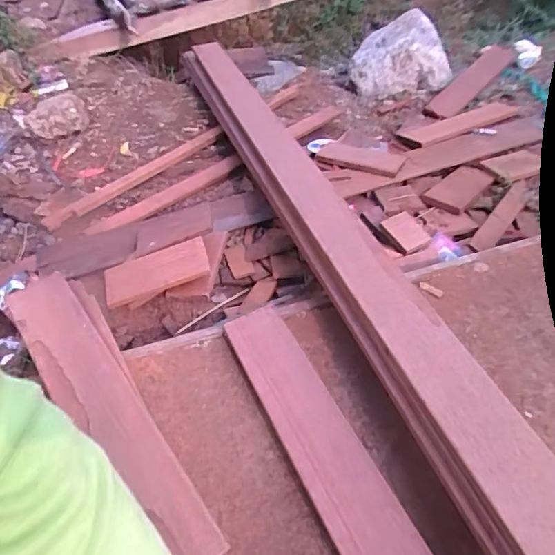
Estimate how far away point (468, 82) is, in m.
1.048
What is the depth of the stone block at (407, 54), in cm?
107.7
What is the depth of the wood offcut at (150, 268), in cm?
65.6
